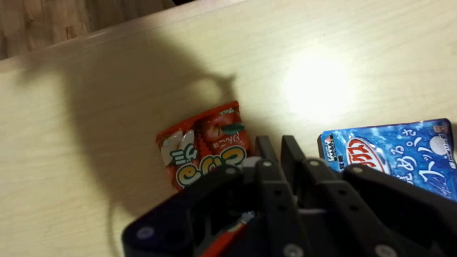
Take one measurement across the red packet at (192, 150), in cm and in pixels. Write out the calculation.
Real size ≈ 9.4 cm
Opposite edges: (164, 163), (244, 129)
Size in the image = √((244 − 164)² + (163 − 129)²) = 87 px
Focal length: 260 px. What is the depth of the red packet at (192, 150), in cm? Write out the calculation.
Depth = focal length × real size / size in the image = 260 × 9.4 / 87 = 28.1 cm
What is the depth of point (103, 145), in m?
0.315
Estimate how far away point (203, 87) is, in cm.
29.8
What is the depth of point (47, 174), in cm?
32.7
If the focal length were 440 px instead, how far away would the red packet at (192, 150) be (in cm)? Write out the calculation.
Depth = focal length × real size / size in the image = 440 × 9.4 / 87 = 47.5 cm
